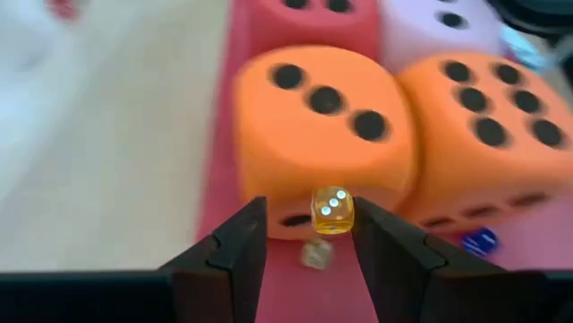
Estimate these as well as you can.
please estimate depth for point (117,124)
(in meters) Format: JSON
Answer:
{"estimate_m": 0.209}
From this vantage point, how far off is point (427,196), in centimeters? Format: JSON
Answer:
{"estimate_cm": 14.1}
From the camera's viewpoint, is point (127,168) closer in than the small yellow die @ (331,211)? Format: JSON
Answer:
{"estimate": false}
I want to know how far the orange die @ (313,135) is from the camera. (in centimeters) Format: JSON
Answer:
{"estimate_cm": 11.7}
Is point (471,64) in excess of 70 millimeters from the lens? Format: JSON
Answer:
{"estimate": true}
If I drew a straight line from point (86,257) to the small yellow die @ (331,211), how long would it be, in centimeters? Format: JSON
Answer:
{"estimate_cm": 14.2}
